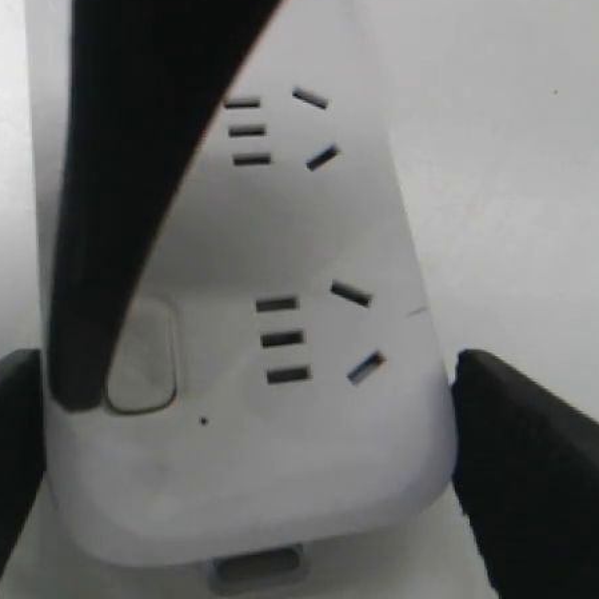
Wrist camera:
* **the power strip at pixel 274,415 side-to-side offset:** Right 0.3 centimetres.
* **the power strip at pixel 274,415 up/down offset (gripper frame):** Up 0.9 centimetres.
